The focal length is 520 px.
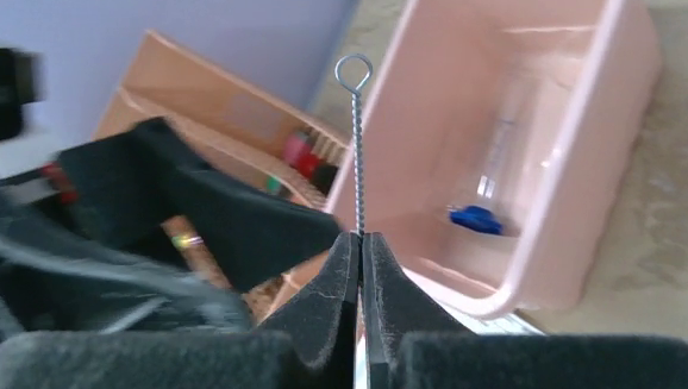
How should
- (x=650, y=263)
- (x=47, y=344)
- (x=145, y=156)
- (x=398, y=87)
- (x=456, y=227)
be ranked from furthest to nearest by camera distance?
1. (x=456, y=227)
2. (x=398, y=87)
3. (x=650, y=263)
4. (x=145, y=156)
5. (x=47, y=344)

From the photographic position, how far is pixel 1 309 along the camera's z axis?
0.597 feet

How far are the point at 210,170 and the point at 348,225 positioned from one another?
24.5 cm

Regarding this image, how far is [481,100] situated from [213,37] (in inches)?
16.99

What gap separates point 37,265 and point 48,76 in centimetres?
59.1

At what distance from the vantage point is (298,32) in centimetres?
85.9

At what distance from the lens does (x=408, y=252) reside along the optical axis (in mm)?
524

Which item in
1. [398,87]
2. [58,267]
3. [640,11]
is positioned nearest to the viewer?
[58,267]

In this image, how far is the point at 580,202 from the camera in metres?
0.373

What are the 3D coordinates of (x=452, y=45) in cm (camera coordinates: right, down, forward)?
(11.1, -15.2, 52.1)

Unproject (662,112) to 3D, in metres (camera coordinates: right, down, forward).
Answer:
(0.273, -0.070, 0.428)

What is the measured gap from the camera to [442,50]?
514mm

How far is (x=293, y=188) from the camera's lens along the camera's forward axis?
66.8cm

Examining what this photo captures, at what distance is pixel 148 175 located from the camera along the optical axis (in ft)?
0.840

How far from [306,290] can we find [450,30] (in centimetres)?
46.9

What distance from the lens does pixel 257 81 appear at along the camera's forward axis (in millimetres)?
837

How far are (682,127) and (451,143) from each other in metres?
0.214

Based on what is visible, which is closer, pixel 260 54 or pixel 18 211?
pixel 18 211

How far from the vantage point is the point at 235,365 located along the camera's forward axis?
0.111 ft

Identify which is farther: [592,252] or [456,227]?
[456,227]

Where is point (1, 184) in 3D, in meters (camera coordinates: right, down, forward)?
(-0.127, -0.004, 0.196)

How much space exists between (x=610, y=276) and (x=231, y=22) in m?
0.631

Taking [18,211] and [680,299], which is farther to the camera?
[680,299]
